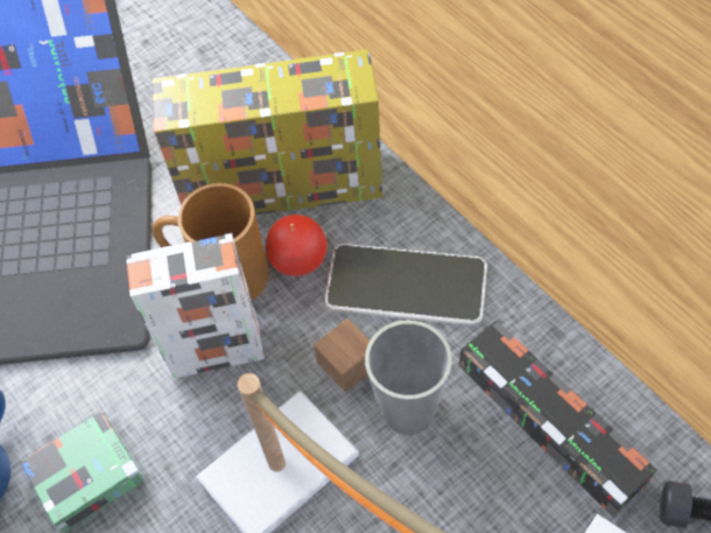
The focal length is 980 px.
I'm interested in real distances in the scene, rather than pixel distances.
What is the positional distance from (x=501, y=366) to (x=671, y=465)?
174 millimetres

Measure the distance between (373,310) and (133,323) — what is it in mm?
239

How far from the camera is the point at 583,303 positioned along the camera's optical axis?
1.764 m

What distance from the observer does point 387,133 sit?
1.977 meters

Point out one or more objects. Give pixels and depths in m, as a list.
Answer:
- bolt (702,509): 0.839 m
- box (275,131): 0.925 m

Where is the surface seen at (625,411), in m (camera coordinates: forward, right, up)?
(0.913, 0.249, -0.134)

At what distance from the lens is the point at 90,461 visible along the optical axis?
0.881m

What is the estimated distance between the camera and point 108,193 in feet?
3.444

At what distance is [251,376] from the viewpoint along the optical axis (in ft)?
2.403

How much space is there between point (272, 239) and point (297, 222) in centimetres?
3.1

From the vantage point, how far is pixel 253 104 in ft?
2.992

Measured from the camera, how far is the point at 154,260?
0.820 metres

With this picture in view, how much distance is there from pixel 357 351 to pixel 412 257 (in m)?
0.136

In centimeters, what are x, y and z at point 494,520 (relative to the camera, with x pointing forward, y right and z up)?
(86.7, 12.3, -22.4)

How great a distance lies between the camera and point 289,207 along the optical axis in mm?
1036
